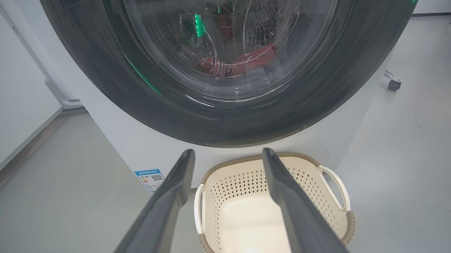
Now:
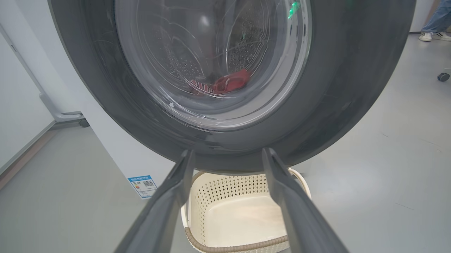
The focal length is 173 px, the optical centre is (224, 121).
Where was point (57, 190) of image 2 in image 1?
[63, 181]
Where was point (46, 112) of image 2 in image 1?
[53, 99]
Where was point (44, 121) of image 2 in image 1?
[50, 109]
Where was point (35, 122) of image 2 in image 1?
[42, 110]
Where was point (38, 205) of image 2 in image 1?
[44, 196]
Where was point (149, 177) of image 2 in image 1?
[158, 171]
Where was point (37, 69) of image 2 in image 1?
[40, 53]
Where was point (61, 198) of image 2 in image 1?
[67, 189]
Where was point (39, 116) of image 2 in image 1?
[45, 103]
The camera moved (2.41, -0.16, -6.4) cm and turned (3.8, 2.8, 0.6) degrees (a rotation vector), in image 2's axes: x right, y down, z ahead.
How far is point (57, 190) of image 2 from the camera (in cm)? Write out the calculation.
Match in image 1: (63, 181)
Lens distortion: too large to triangulate
Depth ≈ 58.2 cm
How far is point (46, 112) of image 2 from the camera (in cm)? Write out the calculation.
Match in image 1: (53, 99)
Lens distortion: too large to triangulate
Depth ≈ 89.0 cm
